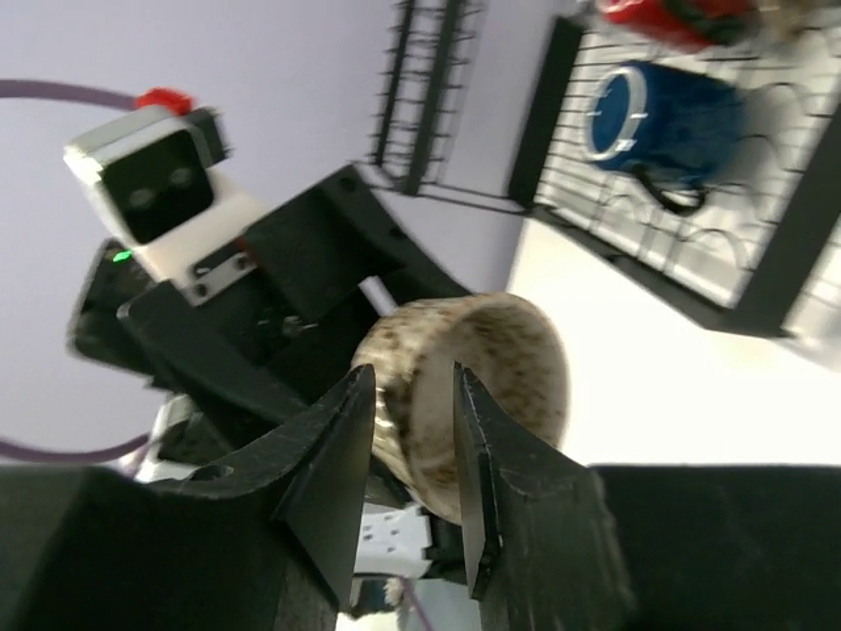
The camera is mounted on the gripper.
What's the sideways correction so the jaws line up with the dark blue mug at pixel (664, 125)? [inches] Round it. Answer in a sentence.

Laterally, the dark blue mug at pixel (664, 125) lies away from the gripper tips by 7 in to the right.

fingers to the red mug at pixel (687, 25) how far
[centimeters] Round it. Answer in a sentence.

The straight-line distance between the gripper tips and the red mug at pixel (687, 25) is 38 cm.

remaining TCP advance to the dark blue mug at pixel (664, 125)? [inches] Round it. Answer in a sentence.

In the gripper's forward direction, the gap from the tips to the dark blue mug at pixel (664, 125) measures 10 in.

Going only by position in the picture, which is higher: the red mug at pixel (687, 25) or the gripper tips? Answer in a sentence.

In the picture, the red mug at pixel (687, 25) appears higher than the gripper tips.

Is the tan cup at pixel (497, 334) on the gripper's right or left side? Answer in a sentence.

To line up with the tan cup at pixel (497, 334), the gripper must shift right.

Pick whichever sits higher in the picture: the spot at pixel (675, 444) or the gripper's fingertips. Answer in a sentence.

The gripper's fingertips are higher in the picture.

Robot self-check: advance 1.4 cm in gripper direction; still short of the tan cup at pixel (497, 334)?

Yes.

